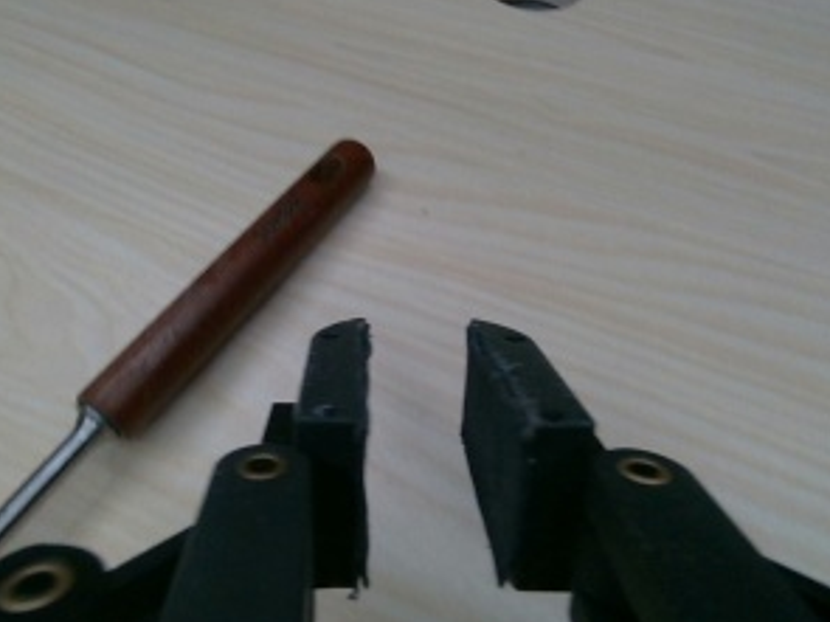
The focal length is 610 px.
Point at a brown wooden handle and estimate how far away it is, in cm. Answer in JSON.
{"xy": [161, 358], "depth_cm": 16.3}
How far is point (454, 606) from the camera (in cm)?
14.0
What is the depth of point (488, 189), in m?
0.220
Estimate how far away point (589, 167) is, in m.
0.225
